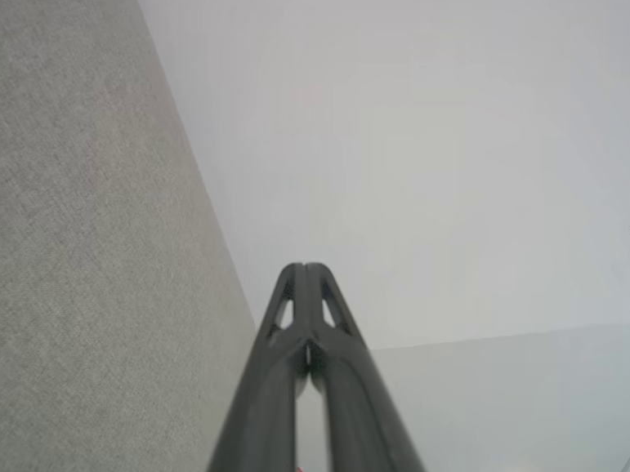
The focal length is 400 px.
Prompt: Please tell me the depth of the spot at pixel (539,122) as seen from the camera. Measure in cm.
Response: 51.5cm

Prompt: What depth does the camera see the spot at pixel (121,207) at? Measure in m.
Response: 0.259m

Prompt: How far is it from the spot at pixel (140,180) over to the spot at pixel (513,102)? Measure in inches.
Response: 17.8in

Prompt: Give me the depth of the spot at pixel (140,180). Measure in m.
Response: 0.291m

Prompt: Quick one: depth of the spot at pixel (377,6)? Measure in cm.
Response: 44.8cm

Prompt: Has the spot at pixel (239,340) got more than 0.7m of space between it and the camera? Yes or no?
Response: no

